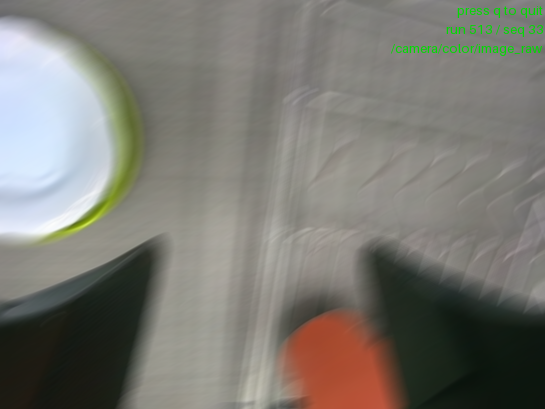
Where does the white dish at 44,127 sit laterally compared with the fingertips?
16.3 cm to the left.
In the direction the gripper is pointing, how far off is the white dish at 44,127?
11.8 cm.
